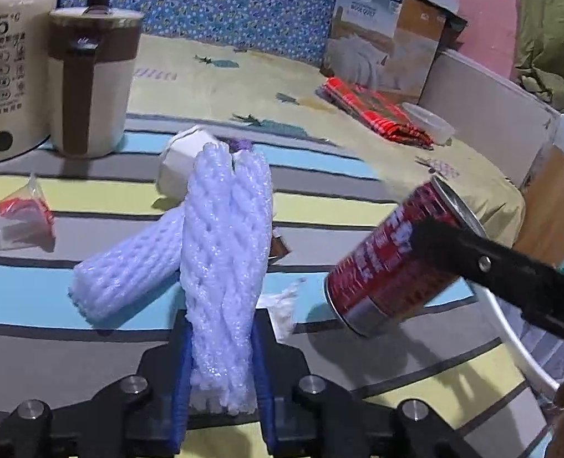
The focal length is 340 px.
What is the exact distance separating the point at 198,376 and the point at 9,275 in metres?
0.14

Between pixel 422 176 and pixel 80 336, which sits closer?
pixel 80 336

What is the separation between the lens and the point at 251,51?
1287mm

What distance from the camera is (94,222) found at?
21.1 cm

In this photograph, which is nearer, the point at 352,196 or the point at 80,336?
the point at 80,336

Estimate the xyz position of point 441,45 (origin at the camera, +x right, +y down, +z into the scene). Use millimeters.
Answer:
(734, -789, 1228)

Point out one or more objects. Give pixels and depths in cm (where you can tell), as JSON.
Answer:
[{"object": "brown-lidded mug", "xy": [90, 87], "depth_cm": 19.9}, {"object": "white foam net sleeve", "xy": [226, 264]}, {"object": "crumpled white tissue", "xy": [282, 306], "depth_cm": 17.0}]

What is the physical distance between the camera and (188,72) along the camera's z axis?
0.86m

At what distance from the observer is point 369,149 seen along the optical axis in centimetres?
76.2

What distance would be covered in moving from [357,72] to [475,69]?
0.51 meters

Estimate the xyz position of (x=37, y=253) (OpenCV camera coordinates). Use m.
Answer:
(-0.149, 0.015, 0.171)

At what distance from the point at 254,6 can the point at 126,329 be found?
1.41 metres

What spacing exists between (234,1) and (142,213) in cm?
128.1

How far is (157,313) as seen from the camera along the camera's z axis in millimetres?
175

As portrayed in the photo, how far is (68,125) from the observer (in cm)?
20.8

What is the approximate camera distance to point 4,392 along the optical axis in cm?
10.2

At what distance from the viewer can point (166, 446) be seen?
2.39 inches

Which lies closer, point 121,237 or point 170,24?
point 121,237
